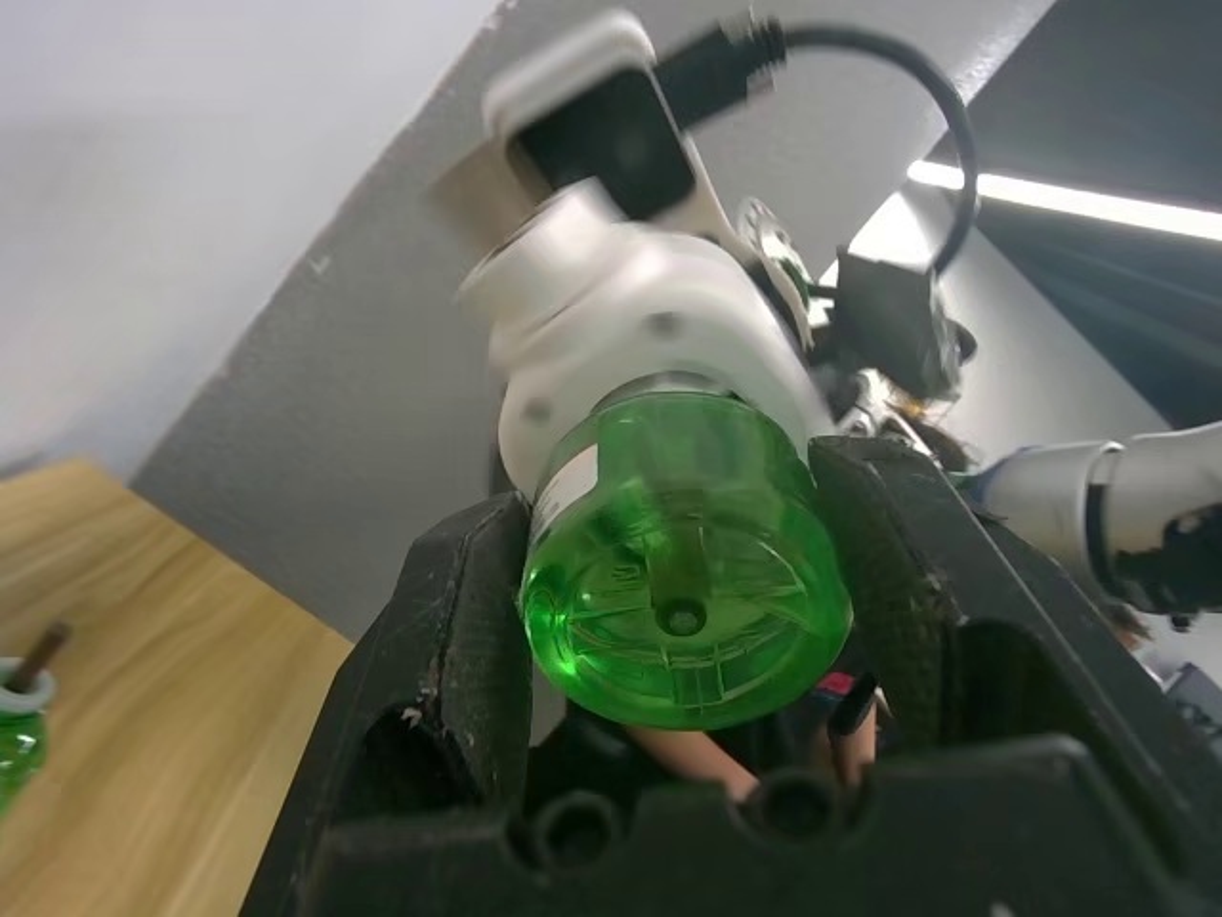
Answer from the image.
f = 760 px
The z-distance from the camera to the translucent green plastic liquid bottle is 9.6 centimetres.
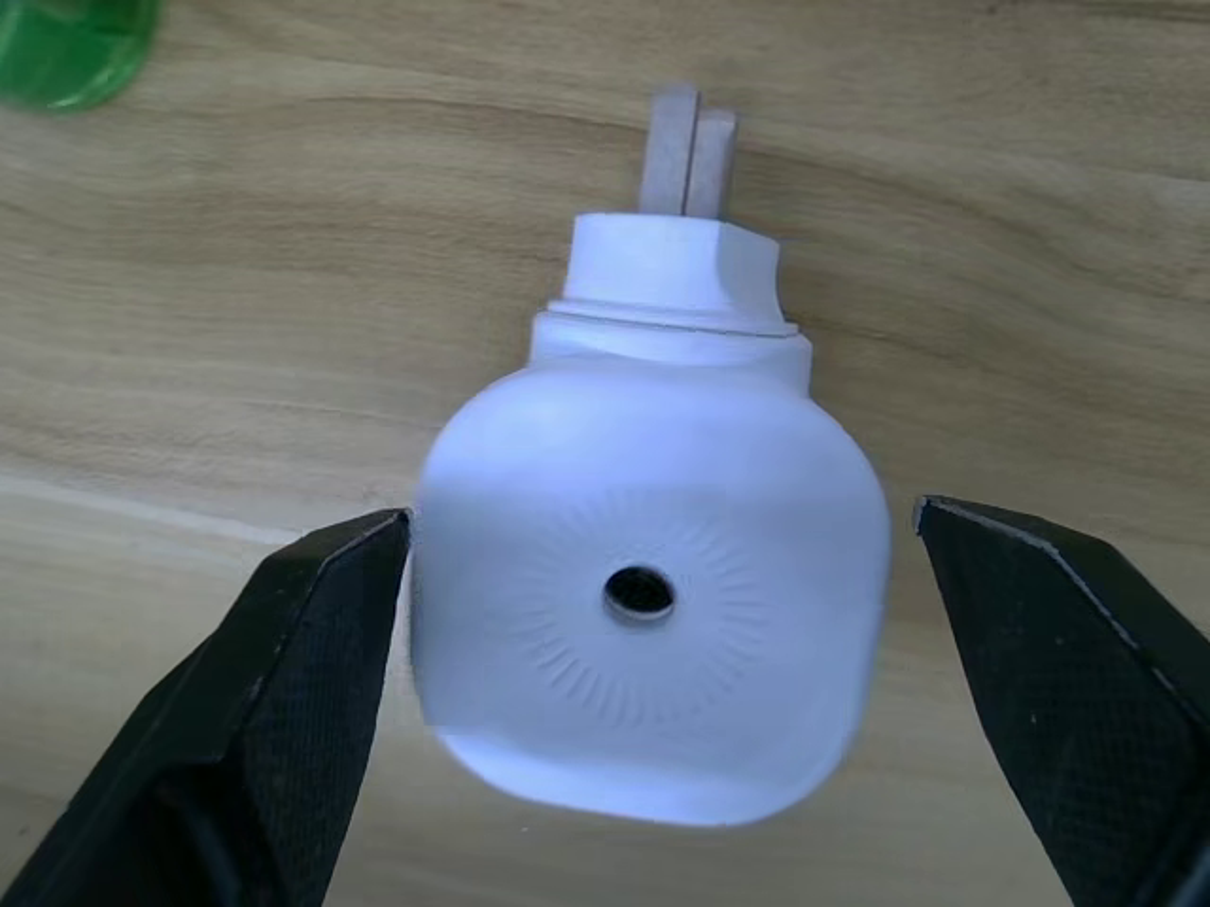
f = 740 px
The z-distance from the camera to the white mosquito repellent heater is 8.7 centimetres.
